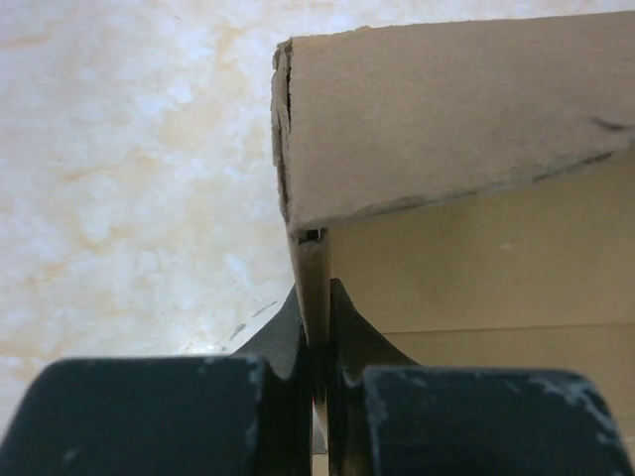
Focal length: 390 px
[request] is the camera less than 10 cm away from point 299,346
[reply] yes
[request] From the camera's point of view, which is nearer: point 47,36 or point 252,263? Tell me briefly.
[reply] The closer one is point 252,263.
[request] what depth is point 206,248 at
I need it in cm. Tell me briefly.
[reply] I'd say 27.1 cm.
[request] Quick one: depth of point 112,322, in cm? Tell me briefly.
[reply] Maybe 26.9 cm.
